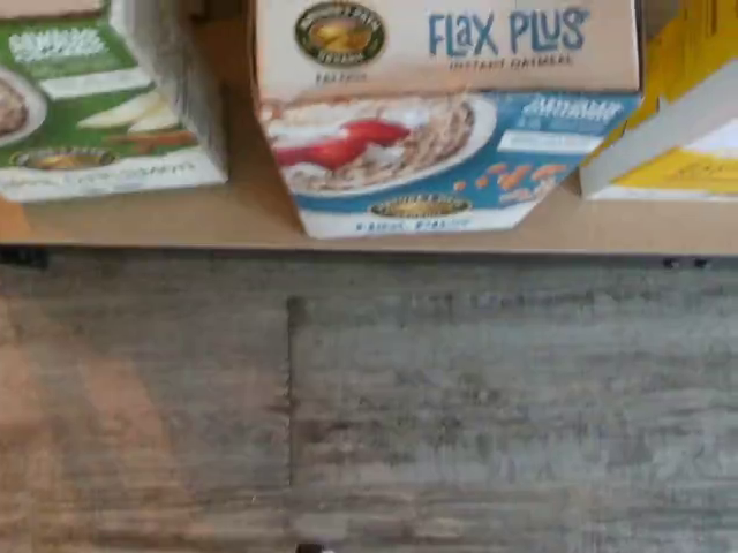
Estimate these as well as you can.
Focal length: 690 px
Question: How far away from the viewer does the point at (247,137) sit, in inches? A rough figure will do. Answer in JSON.
Answer: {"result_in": 17}

Question: How far away from the viewer does the point at (188,152) sit, in inches? A rough figure will do. Answer in JSON.
Answer: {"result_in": 14}

Question: How far away from the viewer does the point at (594,22) sit, in inches? A rough figure will do. Answer in JSON.
Answer: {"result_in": 9}

